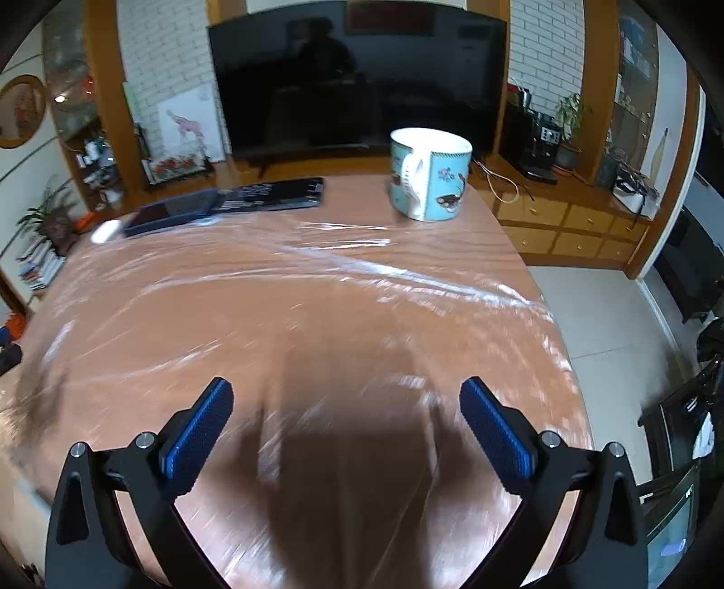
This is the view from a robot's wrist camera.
The distance from the camera to point [142, 391] comes out to 16.7 centimetres.
In this image, the depth of point [445, 288] is roughly 21.8 centimetres.
As the crow flies, point [156, 164] to point [176, 124] is 30.7 centimetres.
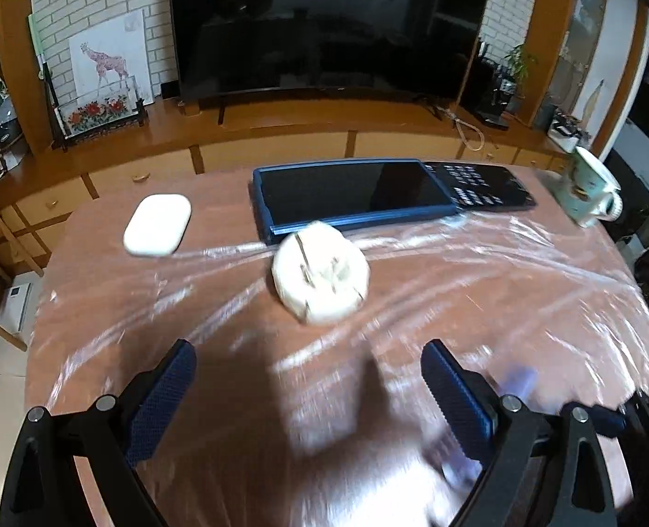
The distance from the camera to point [296, 372] comes out to 14.3 centimetres.
In this image, the depth of point [395, 336] is roughly 16.2 centimetres.
As the crow flies, point [155, 326] to point [278, 323] is 7.6 centimetres.
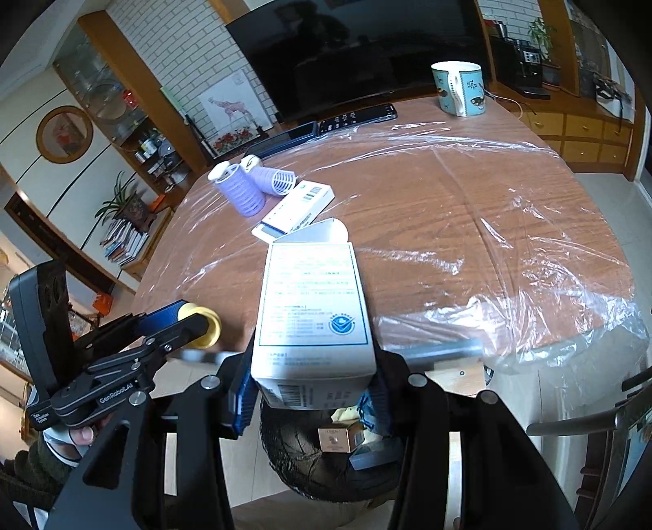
The distance from the camera to point [273, 96] comes out to 107.7 centimetres.
In this image, the depth of point [124, 292] is roughly 233.7 centimetres.
As the crow flies, point [360, 228] to point [443, 112] is 28.9 centimetres.
